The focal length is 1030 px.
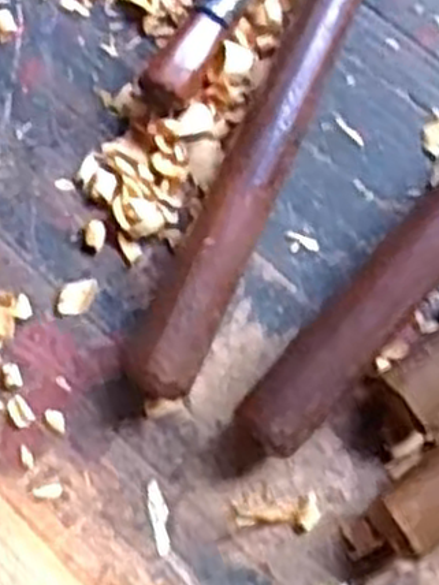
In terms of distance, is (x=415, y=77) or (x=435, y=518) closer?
(x=435, y=518)

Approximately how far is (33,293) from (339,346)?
0.257ft

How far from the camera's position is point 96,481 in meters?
0.253

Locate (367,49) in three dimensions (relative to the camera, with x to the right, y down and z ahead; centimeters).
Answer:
(4.0, -6.6, 27.8)

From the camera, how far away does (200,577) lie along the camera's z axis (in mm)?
249

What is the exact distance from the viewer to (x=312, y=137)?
0.273m

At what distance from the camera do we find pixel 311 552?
0.251 meters

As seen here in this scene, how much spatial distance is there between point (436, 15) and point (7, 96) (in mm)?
120

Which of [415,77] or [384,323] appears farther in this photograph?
[415,77]

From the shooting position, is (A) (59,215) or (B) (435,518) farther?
(A) (59,215)

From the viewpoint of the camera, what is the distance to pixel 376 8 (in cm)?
28.0

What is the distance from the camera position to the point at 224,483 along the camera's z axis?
253 millimetres

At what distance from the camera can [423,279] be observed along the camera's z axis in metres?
0.249

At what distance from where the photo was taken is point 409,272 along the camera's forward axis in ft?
0.812

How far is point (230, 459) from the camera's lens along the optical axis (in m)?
0.255

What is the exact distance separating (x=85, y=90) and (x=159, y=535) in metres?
0.116

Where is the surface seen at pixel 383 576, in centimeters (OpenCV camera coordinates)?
(3.8, 6.6, 24.9)

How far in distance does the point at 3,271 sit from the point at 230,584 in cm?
9.4

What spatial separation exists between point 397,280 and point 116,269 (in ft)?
0.232

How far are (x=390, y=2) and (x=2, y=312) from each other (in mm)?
135

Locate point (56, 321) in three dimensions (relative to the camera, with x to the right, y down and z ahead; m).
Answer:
(-0.041, 0.007, 0.259)
